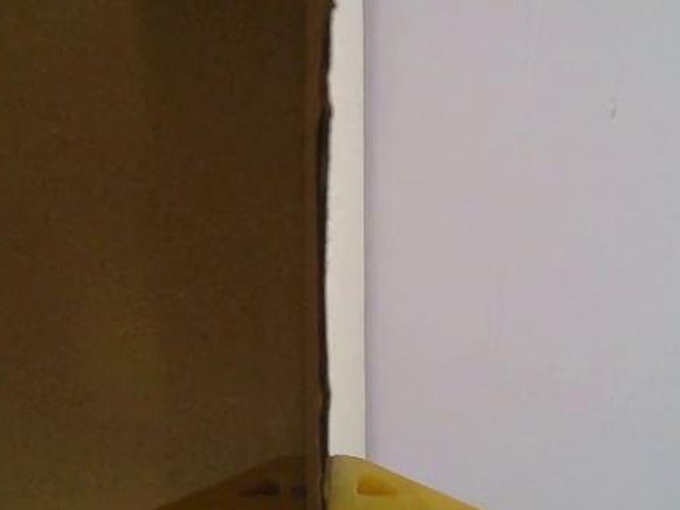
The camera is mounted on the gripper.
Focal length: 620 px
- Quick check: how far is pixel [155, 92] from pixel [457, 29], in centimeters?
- Approximately 38.0 cm.
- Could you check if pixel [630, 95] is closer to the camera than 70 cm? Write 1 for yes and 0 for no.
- 1
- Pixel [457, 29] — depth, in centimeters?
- Somewhere near 43.7 cm.
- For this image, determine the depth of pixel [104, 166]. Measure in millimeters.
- Approximately 105 mm.
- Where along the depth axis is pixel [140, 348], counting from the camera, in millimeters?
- Maybe 114 mm.
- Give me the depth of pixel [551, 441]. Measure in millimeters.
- I'd estimate 536 mm.
